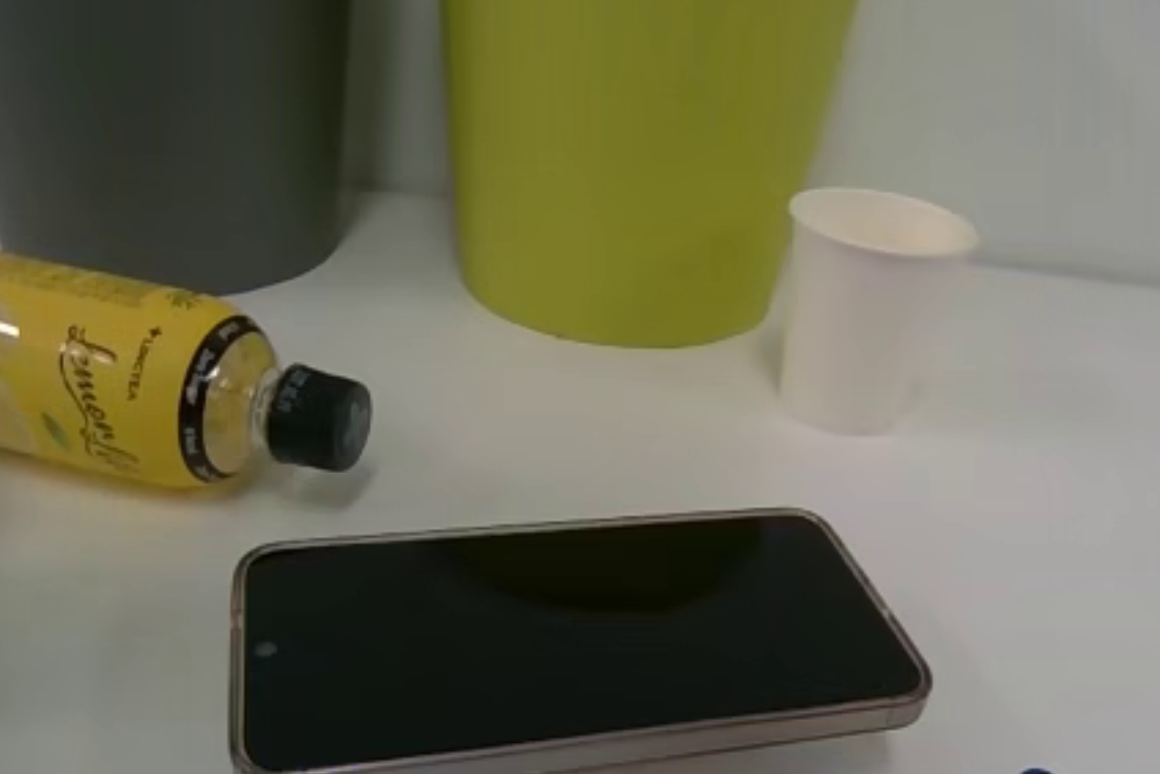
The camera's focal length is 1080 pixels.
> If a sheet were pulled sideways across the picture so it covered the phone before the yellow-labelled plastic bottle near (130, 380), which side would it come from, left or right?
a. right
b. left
a.
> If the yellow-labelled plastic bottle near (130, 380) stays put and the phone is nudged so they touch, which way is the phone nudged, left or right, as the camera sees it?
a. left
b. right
a.
